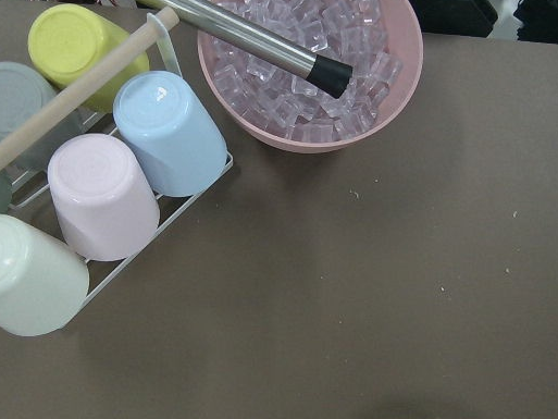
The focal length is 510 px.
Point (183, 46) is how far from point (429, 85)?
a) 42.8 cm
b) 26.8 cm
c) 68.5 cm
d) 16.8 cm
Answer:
b)
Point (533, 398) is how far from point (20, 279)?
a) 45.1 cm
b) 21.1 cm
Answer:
a)
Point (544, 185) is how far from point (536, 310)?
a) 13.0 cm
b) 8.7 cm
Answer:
a)
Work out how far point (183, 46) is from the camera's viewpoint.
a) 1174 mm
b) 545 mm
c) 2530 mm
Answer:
b)
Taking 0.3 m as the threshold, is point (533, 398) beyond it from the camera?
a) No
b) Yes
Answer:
b)
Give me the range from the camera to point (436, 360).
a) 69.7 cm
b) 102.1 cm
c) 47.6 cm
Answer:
c)
